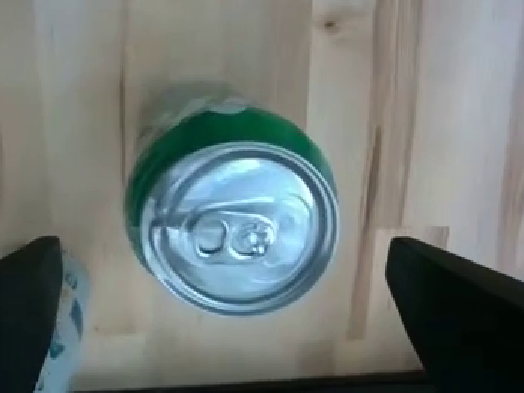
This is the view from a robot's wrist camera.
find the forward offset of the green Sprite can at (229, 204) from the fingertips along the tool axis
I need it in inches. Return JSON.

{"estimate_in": 1.0}

